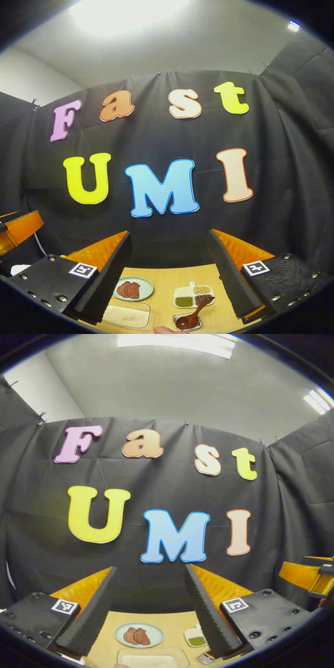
- What distance separates the surface at <251, 551> from the surface at <249, 561>?
A: 0.068 metres
B: 0.039 metres
C: 0.023 metres
- A
- I'm wondering how far the surface at <86, 587> is from the surface at <162, 413>.
A: 4.502 metres
B: 2.622 metres
- B
- Quick sanity check: the surface at <86, 587> more than 0.15 metres out from the camera?
A: No
B: Yes
- A
- How far off is the surface at <117, 520> from whoever took this picture?
A: 0.149 metres
B: 0.433 metres
C: 0.739 metres
D: 0.254 metres
- C
- Along the viewing direction, how far away is the surface at <249, 561>?
A: 0.709 metres
B: 0.158 metres
C: 0.261 metres
D: 0.430 metres
- A
